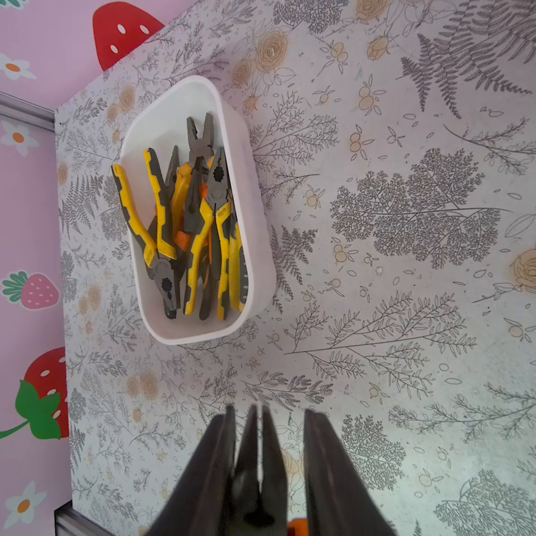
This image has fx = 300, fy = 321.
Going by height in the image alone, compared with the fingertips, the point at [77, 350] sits higher.
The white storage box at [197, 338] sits 22.0 cm from the gripper's fingertips.
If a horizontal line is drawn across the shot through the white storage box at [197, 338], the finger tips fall below it.
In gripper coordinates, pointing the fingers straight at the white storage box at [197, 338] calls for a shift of 7.1 cm to the left and 11.1 cm down.
